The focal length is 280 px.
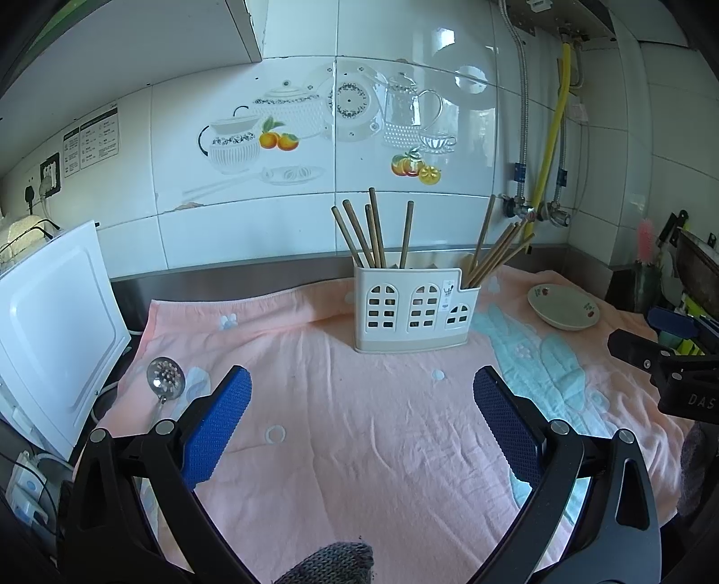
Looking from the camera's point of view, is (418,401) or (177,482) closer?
(177,482)

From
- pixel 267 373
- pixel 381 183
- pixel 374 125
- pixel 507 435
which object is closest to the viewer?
pixel 507 435

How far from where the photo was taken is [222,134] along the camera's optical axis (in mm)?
358

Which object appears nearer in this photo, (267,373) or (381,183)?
(267,373)

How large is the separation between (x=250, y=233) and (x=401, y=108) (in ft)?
1.131

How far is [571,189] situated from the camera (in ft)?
1.835

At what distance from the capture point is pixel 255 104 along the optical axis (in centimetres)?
34.9

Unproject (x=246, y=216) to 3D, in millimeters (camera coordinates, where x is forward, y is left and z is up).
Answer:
(434, 199, 126)

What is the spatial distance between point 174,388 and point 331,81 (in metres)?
0.533

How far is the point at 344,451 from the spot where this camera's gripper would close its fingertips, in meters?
0.201

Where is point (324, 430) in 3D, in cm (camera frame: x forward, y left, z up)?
(29.4, 4.4, -16.4)

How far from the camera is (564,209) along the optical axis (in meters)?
0.582

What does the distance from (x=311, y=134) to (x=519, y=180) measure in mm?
424

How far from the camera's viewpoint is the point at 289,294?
475mm

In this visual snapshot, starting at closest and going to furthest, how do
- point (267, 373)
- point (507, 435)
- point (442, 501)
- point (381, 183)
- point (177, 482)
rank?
1. point (177, 482)
2. point (507, 435)
3. point (442, 501)
4. point (267, 373)
5. point (381, 183)

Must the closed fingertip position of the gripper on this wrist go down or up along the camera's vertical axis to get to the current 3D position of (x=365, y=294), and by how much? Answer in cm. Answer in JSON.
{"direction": "up", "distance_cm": 2.8}

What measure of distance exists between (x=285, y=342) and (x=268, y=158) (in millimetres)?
306

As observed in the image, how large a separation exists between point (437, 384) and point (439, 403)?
1.38 inches

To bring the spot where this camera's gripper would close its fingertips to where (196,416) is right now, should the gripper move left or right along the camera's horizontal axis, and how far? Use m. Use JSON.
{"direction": "left", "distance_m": 0.055}

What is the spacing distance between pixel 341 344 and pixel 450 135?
16.91 inches

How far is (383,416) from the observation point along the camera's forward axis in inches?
12.43

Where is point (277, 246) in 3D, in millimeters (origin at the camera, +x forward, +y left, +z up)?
(472, 152, 77)

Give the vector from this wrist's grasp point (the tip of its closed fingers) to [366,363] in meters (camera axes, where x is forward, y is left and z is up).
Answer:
(0.273, -0.007, -0.074)

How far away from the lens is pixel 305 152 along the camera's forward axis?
40.9cm

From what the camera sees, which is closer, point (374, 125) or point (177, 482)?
point (177, 482)

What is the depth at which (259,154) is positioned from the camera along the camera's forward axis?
39.2 cm

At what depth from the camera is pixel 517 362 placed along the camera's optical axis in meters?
0.395
